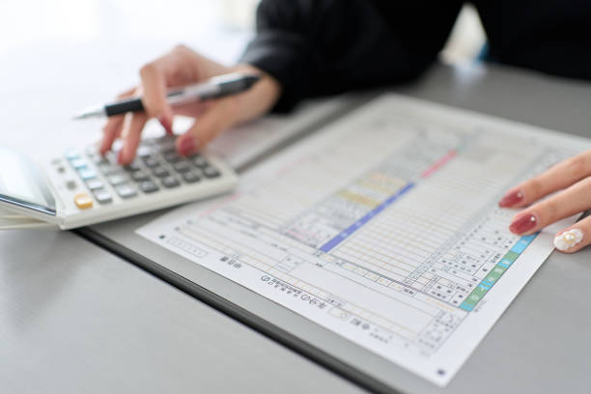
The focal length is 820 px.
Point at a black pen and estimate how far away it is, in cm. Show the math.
Location: (180, 96)
Edge pixels: (75, 117), (259, 78)
Span in pixels = sqrt((259 - 75)^2 + (117 - 78)^2) = 188 px
Actual span ≈ 12.5 cm
Depth = focal length * actual span / span in pixels = 820 * 12.5 / 188 = 54.5 cm
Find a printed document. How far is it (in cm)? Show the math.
Location: (384, 230)
Edge pixels: (141, 234), (574, 218)
Span in pixels = sqrt((574 - 141)^2 + (234 - 218)^2) = 433 px
Actual span ≈ 24.5 cm
Depth = focal length * actual span / span in pixels = 820 * 24.5 / 433 = 46.4 cm
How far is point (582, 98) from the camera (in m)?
0.594
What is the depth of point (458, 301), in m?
0.413
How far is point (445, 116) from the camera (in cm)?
57.4
